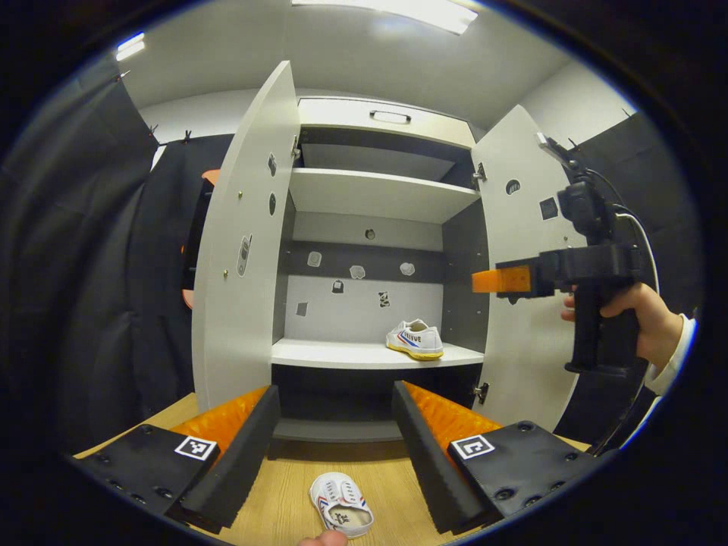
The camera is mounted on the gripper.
Find the distance between the point at <377, 321> and the camera. Report lengths in cm. A rough figure will do. Spell it out.
Seventy-three centimetres.
What depth does the camera see the point at <319, 152> at in cm? A rough figure will do. Spell it out.
Sixty-three centimetres.
How far does the camera sit from the point at <363, 183> in cm? A rough figure will do. Spell it out.
Fifty-five centimetres.
How far is the point at <374, 180> from where the picture was taken in cm? A rough figure will do. Spell it out.
Fifty-four centimetres.
Please give distance of the point at <433, 254> from the point at <374, 180>. Report lengths in cm. A rough figure will do. Spell it out.
Thirty-six centimetres.
Depth estimate for the point at <332, 261>, please. Report lengths in cm. A rough figure will do. Spell it out.
Seventy-three centimetres.
nearer the camera? the point at <433, 254> or the point at <315, 380>
The point at <315, 380>.
